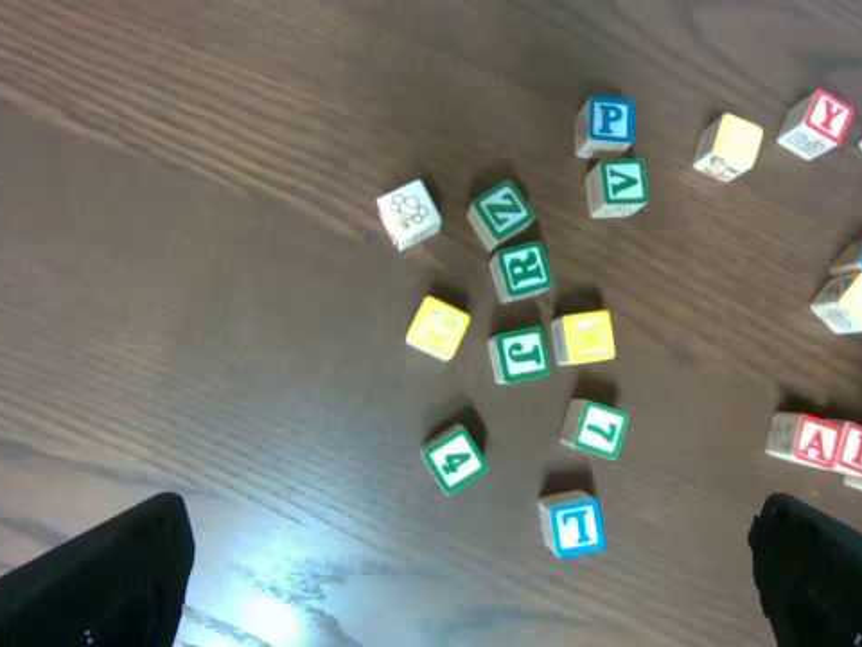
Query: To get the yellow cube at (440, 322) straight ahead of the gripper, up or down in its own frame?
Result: The gripper should go down.
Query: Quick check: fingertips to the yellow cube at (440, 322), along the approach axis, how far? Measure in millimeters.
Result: 244 mm ahead.
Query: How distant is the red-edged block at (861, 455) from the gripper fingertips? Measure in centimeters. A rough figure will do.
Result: roughly 38 cm
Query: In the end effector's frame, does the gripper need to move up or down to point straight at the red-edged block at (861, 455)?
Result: Move down.
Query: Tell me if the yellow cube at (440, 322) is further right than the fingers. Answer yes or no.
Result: no
